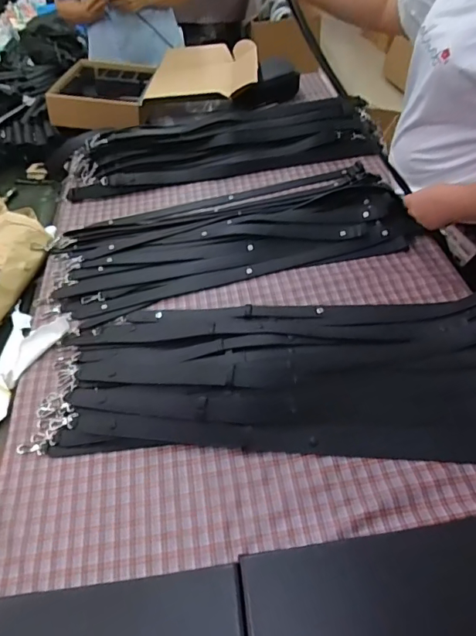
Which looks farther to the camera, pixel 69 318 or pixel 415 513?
pixel 69 318

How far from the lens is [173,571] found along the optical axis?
576mm

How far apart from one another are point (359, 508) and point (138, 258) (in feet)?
2.00

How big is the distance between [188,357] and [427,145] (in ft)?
1.84

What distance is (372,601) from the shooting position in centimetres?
51.5

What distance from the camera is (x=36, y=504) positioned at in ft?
2.12

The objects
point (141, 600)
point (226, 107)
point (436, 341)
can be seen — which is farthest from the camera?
point (226, 107)

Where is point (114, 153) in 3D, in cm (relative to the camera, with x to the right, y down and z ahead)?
(-29.8, -39.7, 114.2)

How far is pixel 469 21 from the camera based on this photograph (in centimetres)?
71.6

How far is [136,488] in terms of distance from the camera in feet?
2.13

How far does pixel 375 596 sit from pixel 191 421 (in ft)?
1.03

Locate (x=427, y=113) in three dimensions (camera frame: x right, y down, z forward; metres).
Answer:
(0.323, -0.348, 0.805)

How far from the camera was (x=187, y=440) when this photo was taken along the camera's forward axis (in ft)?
2.24

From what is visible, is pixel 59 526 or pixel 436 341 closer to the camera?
pixel 59 526

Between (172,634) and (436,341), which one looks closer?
(172,634)

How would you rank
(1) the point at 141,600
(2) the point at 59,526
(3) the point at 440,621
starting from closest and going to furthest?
(3) the point at 440,621, (1) the point at 141,600, (2) the point at 59,526

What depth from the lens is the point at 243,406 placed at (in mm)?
667

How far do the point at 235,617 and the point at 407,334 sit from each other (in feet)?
1.52

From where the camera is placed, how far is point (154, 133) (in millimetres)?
1172

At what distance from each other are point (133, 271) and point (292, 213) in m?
0.34

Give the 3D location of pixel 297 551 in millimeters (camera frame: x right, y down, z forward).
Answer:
(70, 273, 554)

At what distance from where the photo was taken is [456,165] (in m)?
0.83

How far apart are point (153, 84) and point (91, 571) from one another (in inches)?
50.21
